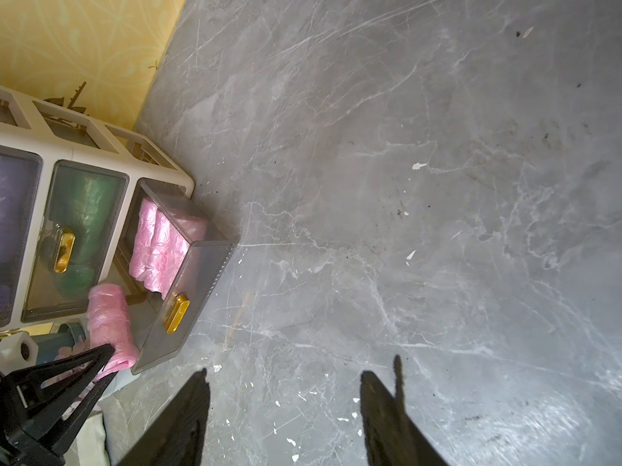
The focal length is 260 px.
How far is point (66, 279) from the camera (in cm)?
30.8
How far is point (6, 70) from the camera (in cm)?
37.2
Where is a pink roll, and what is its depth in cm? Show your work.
Location: (106, 309)
Opposite edges: (101, 284), (118, 370)
Size in the image = √((118 - 101)² + (370 - 284)²) = 88 px
Real size ≈ 9.2 cm
Distance from the camera = focal length · real size / size in the image = 260 · 9.2 / 88 = 27.2 cm
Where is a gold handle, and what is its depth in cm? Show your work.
Location: (182, 301)
Opposite edges: (167, 332), (185, 295)
Size in the image = √((185 - 167)² + (332 - 295)²) = 41 px
Real size ≈ 4.9 cm
Distance from the camera = focal length · real size / size in the image = 260 · 4.9 / 41 = 31.1 cm
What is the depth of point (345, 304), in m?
0.244
